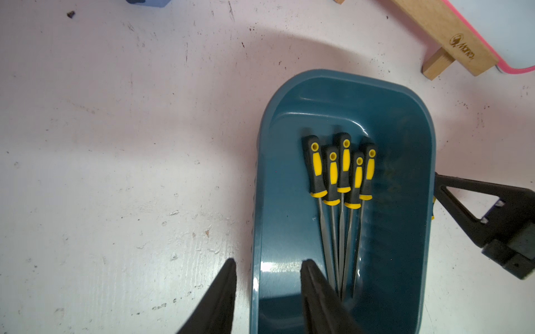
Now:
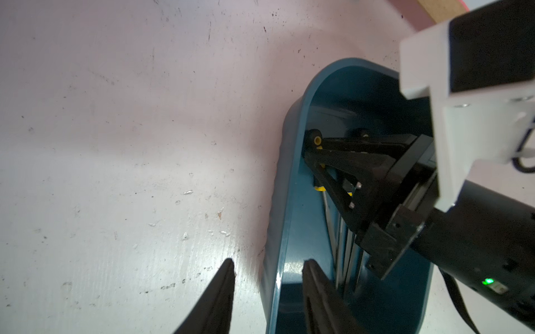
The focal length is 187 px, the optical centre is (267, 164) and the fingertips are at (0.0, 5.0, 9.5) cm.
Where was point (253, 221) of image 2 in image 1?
[242, 237]
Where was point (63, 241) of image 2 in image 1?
[53, 269]
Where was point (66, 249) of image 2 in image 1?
[56, 277]
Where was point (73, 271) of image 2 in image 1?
[64, 297]
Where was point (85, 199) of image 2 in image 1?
[72, 227]
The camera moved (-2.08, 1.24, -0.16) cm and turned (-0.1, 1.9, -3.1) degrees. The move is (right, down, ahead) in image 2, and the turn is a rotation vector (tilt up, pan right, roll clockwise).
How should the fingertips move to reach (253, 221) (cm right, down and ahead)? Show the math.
In image 1: (242, 237)
Lens distortion: small
With the camera's turn undone = (242, 237) rotated by (0.1, -1.9, 3.1) degrees = (232, 235)
Disparity in x = 232 - 253 = -21 px
Pixels from centre = 232 - 267 = -35 px
Depth = (focal length * move right - pixels from centre * move ahead) / disparity = (187 * (-2.08) - (-35) * (-0.16)) / (-21) = (-388.96 - 5.6) / (-21) = -394.56 / (-21) = 18.8 cm
Right of the camera: about -1.4 cm
Down from the camera: about 5.4 cm
From the fingertips = (right, down, depth) - fingertips = (-1.4, 5.4, 18.8) - (0.0, 5.0, 9.5) = (-1.4, 0.4, 9.3) cm
Between the fingers? no
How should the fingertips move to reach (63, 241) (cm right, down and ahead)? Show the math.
In image 1: (53, 269)
Lens distortion: small
With the camera's turn undone = (53, 269) rotated by (0.1, -1.9, 3.1) degrees = (33, 260)
Disparity in x = 33 - 63 = -30 px
Pixels from centre = 33 - 267 = -234 px
Depth = (focal length * move right - pixels from centre * move ahead) / disparity = (187 * (-2.08) - (-234) * (-0.16)) / (-30) = (-388.96 - 37.44) / (-30) = -426.4 / (-30) = 14.2 cm
Right of the camera: about -15.6 cm
Down from the camera: about 5.5 cm
From the fingertips = (right, down, depth) - fingertips = (-15.6, 5.5, 14.2) - (0.0, 5.0, 9.5) = (-15.6, 0.5, 4.7) cm
Between the fingers? no
